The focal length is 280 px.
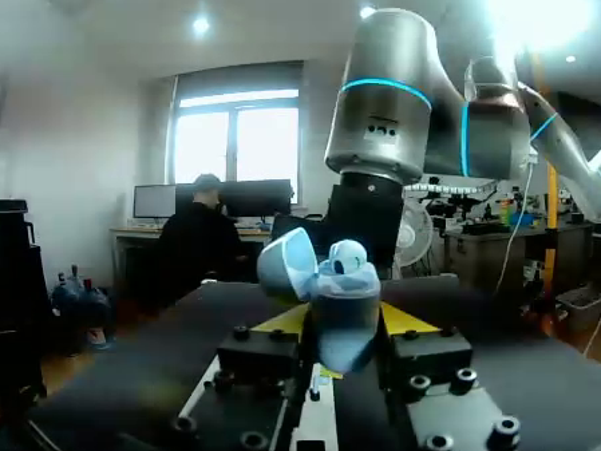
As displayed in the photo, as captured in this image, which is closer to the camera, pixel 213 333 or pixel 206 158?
pixel 213 333

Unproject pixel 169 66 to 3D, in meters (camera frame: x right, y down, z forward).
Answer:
(-1.576, -1.735, 2.591)

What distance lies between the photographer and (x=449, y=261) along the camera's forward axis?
167.8 centimetres

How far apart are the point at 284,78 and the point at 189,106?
3.956ft

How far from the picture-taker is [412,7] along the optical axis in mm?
1711

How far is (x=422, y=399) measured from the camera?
62mm

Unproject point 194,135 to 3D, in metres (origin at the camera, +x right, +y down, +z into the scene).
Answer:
(-1.266, -1.006, 3.020)

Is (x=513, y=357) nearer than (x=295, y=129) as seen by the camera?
Yes

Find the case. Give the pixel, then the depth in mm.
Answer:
(340, 305), 95 mm

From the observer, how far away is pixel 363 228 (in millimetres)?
231

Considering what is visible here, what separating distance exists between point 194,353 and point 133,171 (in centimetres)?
300.3

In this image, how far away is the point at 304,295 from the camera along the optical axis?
10.6 centimetres

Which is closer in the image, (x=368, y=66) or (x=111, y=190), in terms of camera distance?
(x=368, y=66)

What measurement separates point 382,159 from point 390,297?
0.442 meters

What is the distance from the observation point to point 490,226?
1426 mm

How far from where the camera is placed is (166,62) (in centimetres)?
249.0

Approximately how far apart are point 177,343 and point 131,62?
10.703 ft

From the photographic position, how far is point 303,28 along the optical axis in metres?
2.138
